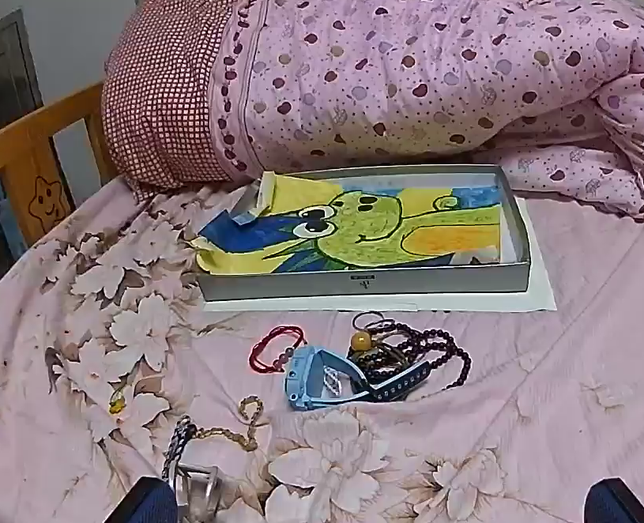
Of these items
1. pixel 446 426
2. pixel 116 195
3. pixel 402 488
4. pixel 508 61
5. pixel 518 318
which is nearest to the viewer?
pixel 402 488

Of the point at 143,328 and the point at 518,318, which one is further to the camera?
the point at 143,328

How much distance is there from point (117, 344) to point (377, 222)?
34.1 cm

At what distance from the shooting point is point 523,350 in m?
0.379

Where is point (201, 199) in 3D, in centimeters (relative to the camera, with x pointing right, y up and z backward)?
(-19.5, 10.4, -77.1)

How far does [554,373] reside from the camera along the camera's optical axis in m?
0.343

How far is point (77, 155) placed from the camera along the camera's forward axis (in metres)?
1.582

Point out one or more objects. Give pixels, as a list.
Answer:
- band (202, 501)

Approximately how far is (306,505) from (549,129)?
0.576m

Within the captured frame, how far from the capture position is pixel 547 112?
0.605 metres

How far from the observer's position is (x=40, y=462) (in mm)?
346

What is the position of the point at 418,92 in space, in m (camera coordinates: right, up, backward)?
(0.115, 0.217, -0.579)

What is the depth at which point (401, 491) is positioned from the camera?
0.947ft

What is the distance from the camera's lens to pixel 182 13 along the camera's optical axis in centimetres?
74.4

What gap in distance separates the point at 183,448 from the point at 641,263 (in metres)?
0.479

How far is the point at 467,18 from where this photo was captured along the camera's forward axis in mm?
598

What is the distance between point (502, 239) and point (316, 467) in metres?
0.349

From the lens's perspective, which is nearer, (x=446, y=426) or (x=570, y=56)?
(x=446, y=426)
